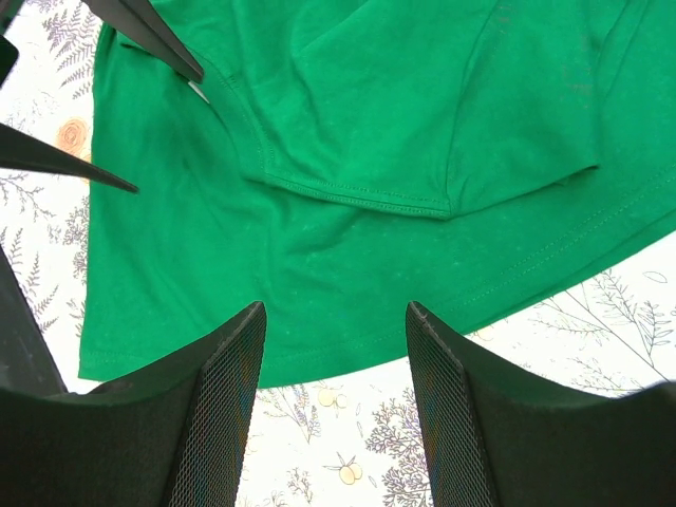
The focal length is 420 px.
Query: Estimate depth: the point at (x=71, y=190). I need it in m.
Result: 0.356
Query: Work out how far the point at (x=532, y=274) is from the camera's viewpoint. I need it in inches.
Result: 9.3
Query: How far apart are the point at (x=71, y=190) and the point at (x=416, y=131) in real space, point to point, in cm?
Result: 29.8
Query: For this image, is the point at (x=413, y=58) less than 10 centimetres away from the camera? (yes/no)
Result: No
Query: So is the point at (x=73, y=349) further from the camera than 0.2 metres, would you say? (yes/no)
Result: Yes
